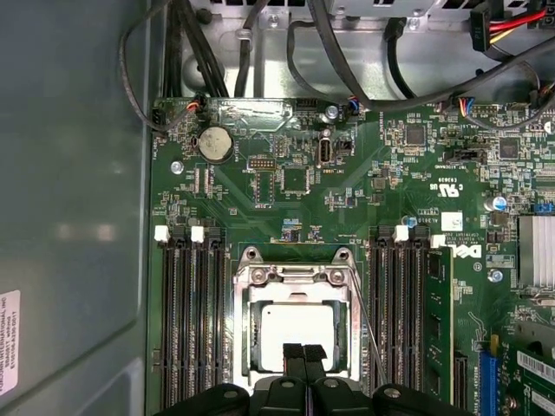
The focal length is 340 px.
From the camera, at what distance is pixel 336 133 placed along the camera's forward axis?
211 mm

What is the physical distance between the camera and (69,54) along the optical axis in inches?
5.27

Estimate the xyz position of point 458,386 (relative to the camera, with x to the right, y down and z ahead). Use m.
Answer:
(0.105, 0.101, 0.197)

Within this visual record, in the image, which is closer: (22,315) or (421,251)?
(22,315)

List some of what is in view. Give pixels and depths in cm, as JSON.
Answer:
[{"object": "coin battery", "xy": [215, 146], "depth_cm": 20.5}, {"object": "green motherboard", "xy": [364, 174], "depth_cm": 21.0}, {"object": "grey case wall", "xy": [69, 217], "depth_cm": 13.5}, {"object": "cpu cover", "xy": [298, 278], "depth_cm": 20.2}]

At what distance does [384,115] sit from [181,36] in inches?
5.64

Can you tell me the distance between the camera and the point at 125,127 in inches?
7.19

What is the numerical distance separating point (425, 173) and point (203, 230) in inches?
5.44

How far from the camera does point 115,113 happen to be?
6.76 inches

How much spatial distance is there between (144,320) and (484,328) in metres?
0.206

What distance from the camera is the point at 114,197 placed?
173mm

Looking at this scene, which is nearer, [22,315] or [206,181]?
[22,315]

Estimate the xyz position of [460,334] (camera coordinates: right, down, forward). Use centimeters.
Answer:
(11.1, 7.4, 20.7)

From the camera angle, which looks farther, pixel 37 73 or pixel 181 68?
pixel 181 68

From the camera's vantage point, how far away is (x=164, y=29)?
0.736ft

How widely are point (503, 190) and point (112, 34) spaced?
9.31 inches

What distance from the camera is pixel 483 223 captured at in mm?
209

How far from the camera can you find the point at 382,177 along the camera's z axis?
8.26 inches
